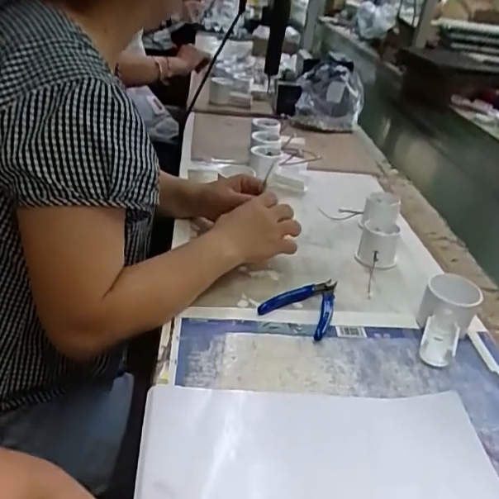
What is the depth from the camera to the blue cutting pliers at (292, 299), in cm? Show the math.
Opposite edges: (257, 310), (333, 310)
Physical size parallel to the image plane ≈ 9.0 cm
Apparent size = 333 − 257 = 76 px
Focal length ≈ 530 px
Depth = focal length × physical size / apparent size = 530 × 9.0 / 76 = 62.8 cm
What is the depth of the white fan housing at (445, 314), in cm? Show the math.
Opposite edges: (463, 277), (423, 361)
Physical size parallel to the image plane ≈ 10.3 cm
Apparent size = √((463 − 423)² + (361 − 277)²) = 93 px
Depth = focal length × physical size / apparent size = 530 × 10.3 / 93 = 58.7 cm
